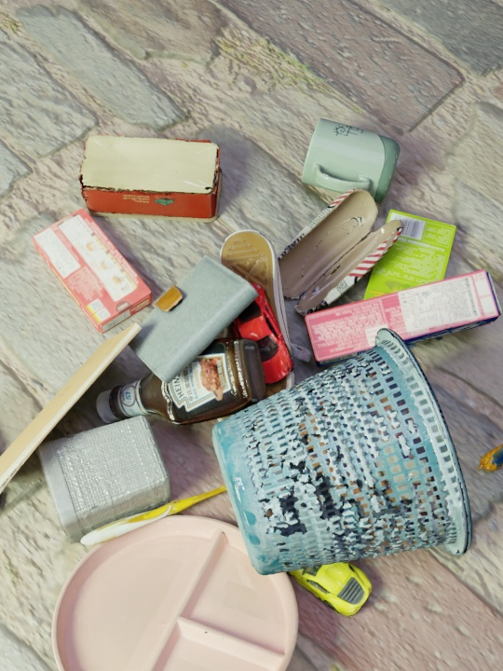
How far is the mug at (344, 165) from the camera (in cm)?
104.8
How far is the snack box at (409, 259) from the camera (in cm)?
102.1
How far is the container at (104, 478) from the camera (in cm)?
87.6
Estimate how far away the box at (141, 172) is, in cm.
105.3
